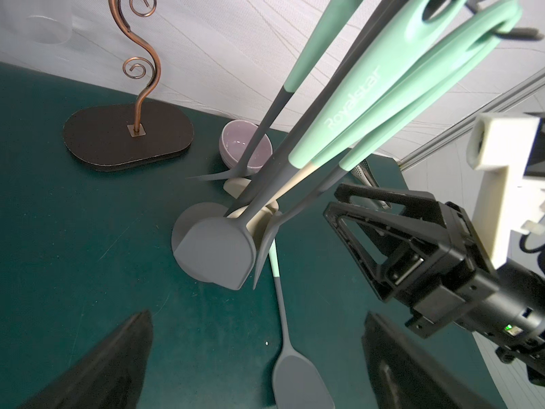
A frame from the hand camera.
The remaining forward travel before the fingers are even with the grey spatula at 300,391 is 12.8 cm.
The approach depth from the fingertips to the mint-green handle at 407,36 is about 4.5 cm.
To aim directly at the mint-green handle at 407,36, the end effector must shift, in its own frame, up.
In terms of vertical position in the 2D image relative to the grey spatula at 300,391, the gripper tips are further up.
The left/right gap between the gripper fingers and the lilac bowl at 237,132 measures 4.3 cm left.
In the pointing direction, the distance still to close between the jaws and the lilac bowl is 43.9 cm.
